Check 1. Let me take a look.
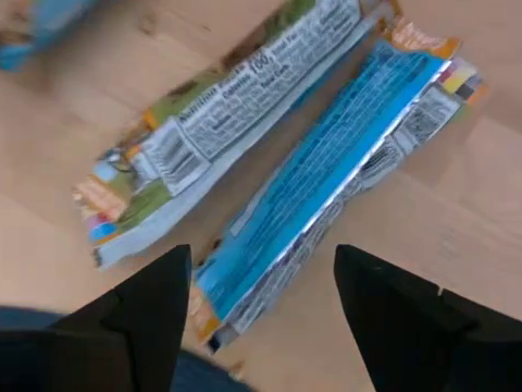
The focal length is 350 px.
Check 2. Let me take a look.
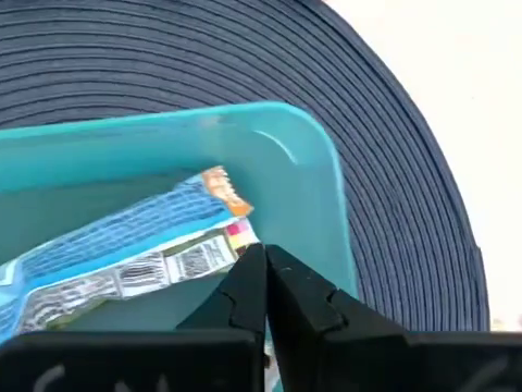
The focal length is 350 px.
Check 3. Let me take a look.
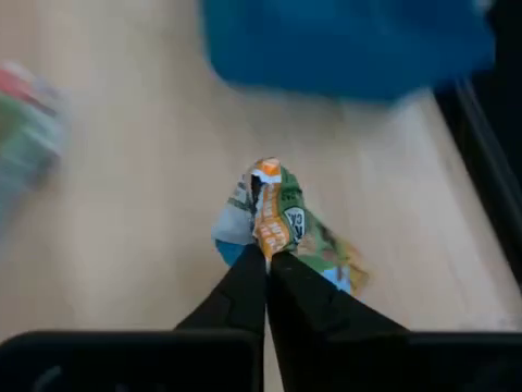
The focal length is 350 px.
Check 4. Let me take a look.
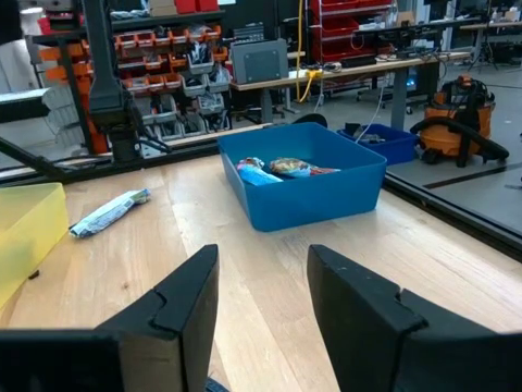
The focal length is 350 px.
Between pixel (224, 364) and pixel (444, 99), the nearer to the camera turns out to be pixel (224, 364).
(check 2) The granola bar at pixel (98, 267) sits 0.122 m from the camera.
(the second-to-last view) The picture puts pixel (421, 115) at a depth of 0.317 m.
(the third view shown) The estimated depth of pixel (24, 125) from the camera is 0.150 m.
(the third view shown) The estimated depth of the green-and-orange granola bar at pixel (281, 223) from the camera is 0.114 m.
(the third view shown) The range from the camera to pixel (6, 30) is 0.173 m.
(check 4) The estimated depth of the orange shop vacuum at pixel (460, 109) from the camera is 2.441 m.
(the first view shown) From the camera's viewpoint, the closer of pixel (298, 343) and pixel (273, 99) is pixel (273, 99).
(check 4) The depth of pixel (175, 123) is 2.125 m.
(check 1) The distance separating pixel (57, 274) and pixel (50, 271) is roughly 0.004 m.
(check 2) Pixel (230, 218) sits 0.138 m from the camera.
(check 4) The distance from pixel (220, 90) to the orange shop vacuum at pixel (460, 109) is 1.587 m.
